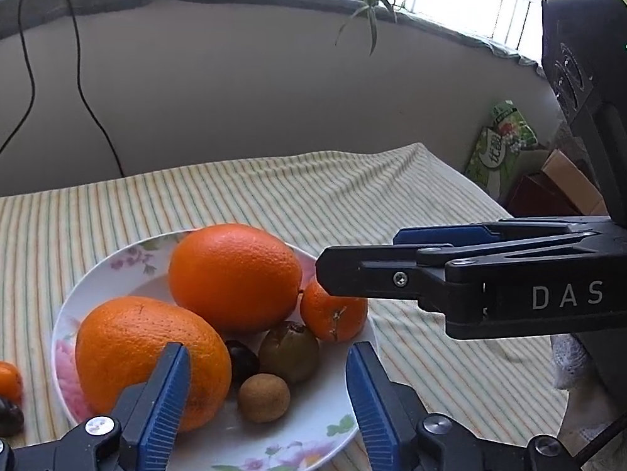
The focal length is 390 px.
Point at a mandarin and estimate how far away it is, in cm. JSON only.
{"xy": [332, 315], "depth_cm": 19.4}
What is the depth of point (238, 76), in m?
0.485
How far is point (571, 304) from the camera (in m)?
0.074
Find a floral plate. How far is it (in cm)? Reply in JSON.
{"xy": [276, 468], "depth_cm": 14.6}
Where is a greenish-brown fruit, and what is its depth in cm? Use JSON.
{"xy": [288, 351], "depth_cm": 19.4}
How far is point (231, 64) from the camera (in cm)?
47.0
